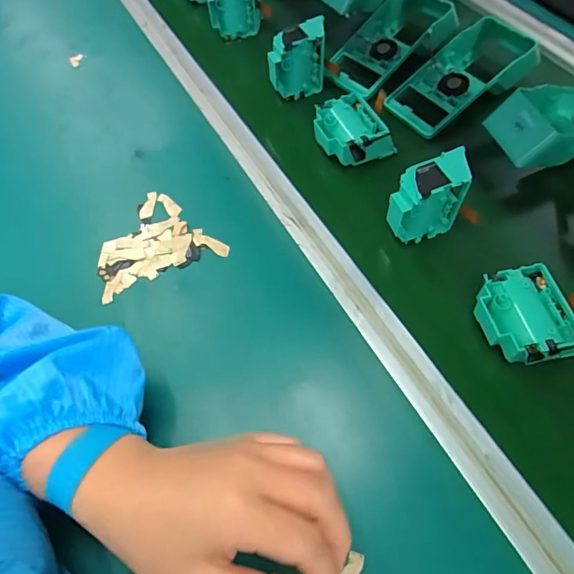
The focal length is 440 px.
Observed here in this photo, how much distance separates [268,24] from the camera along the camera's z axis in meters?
0.65

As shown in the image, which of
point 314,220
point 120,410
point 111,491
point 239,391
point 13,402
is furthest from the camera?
point 314,220

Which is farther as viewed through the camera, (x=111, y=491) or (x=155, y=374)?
(x=155, y=374)

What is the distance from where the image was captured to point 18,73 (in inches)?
23.98

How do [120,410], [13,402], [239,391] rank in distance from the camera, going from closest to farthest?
[13,402] < [120,410] < [239,391]

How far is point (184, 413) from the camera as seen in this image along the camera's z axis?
15.14 inches

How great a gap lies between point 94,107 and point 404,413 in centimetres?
54.9

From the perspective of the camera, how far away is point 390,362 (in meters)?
0.38

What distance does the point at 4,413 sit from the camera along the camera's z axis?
0.844 feet

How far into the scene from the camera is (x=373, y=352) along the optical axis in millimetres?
380

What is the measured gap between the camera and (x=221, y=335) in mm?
409

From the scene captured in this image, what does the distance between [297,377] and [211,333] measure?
3.63 inches

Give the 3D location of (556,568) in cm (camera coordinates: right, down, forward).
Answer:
(18.0, 18.8, 29.1)

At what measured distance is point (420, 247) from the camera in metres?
0.44

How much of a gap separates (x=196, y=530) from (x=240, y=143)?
418 mm

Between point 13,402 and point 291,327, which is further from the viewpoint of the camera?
point 291,327

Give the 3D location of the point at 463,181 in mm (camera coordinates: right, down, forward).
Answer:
(155, -93, 382)

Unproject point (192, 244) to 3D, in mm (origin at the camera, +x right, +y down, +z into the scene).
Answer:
(-97, -43, 442)

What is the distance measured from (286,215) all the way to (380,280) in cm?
12.1

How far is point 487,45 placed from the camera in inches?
22.53

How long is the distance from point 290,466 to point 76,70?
0.62 meters

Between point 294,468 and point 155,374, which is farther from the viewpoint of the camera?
point 155,374

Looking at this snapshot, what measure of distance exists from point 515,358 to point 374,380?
0.11 m
